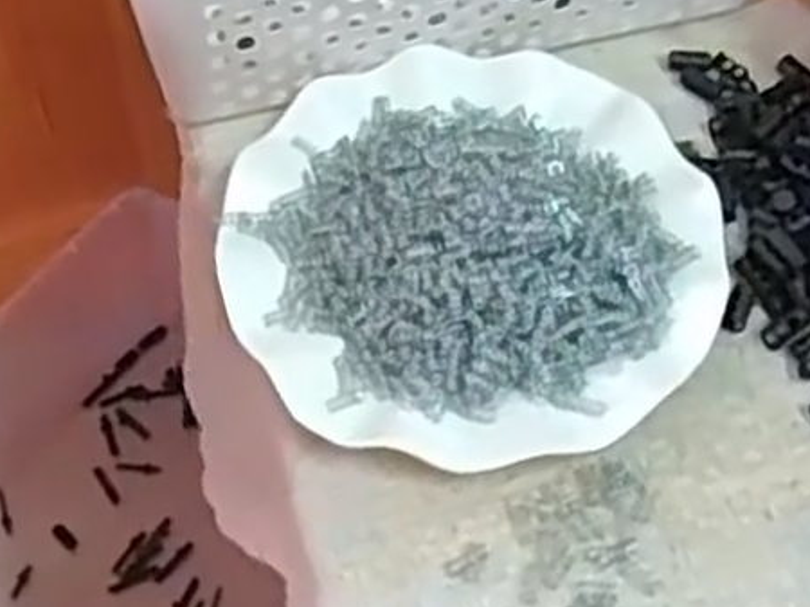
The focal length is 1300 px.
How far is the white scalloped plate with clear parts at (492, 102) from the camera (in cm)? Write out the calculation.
Opposite edges: (215, 260), (728, 260)
True size ~ 19.1 cm
Apparent size = 728 - 215 = 513 px
Depth = focal length * true size / apparent size = 1300 * 19.1 / 513 = 48.4 cm
